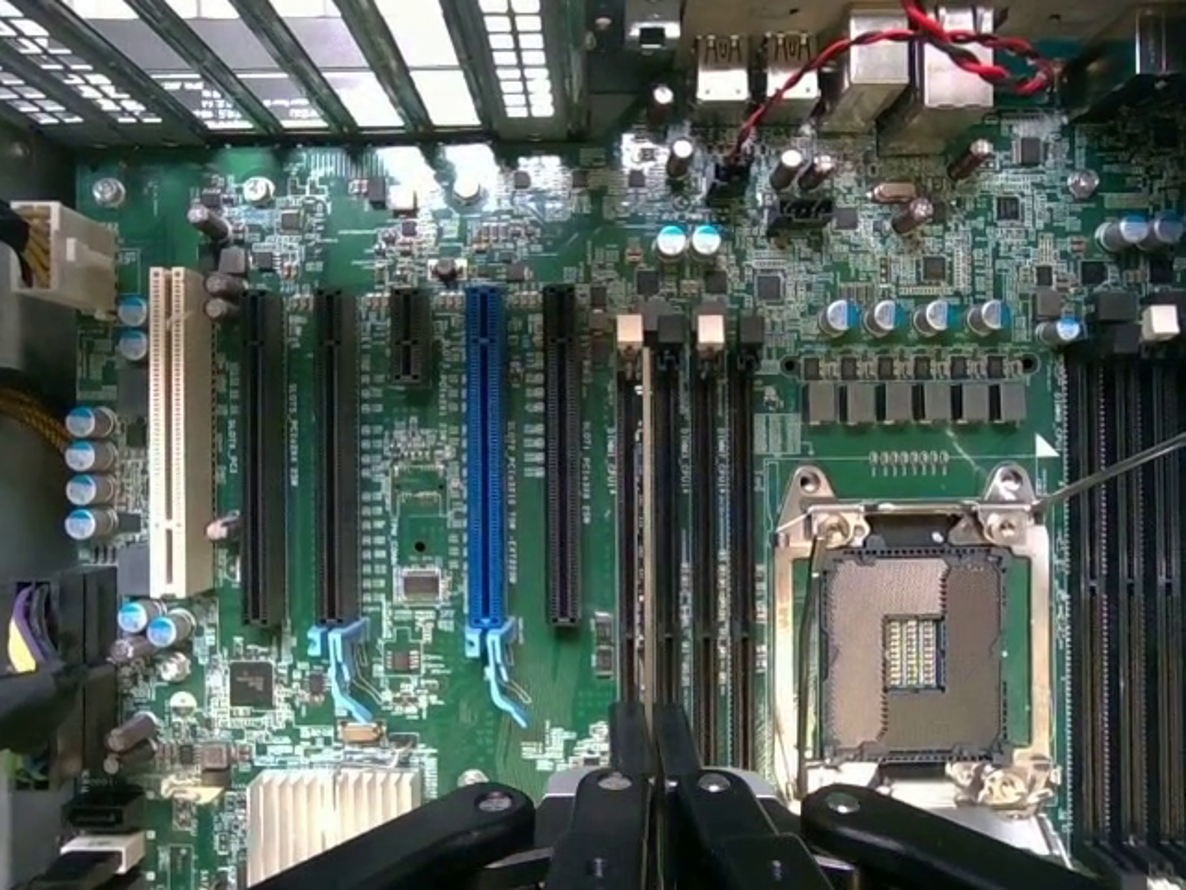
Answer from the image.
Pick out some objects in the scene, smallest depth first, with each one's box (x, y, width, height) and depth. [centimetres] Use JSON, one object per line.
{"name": "white plastic connector", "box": [1142, 304, 40, 39], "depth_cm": 18.2}
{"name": "white plastic connector", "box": [11, 202, 106, 111], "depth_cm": 18.7}
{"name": "white PCI slot", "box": [148, 267, 65, 330], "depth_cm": 18.7}
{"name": "black expansion slot", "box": [728, 317, 35, 452], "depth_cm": 18.9}
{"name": "blue expansion slot", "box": [465, 286, 61, 439], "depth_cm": 19.2}
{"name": "silver heatsink", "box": [246, 766, 177, 120], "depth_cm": 19.4}
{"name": "black expansion slot", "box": [1067, 345, 119, 530], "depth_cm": 19.5}
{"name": "white plastic connector", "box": [61, 831, 85, 42], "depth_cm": 19.5}
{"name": "black RAM slot", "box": [689, 356, 34, 408], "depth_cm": 19.5}
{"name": "black expansion slot", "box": [389, 287, 46, 101], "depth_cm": 19.6}
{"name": "black RAM slot", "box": [239, 291, 50, 336], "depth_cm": 19.7}
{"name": "black RAM slot", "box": [315, 289, 45, 336], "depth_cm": 19.7}
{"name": "black RAM slot", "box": [543, 286, 39, 343], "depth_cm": 19.8}
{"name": "green computer motherboard", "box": [78, 111, 1099, 779], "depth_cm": 19.8}
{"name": "black expansion slot", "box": [647, 313, 39, 390], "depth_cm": 19.9}
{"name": "black RAM slot", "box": [615, 360, 26, 341], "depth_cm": 20.0}

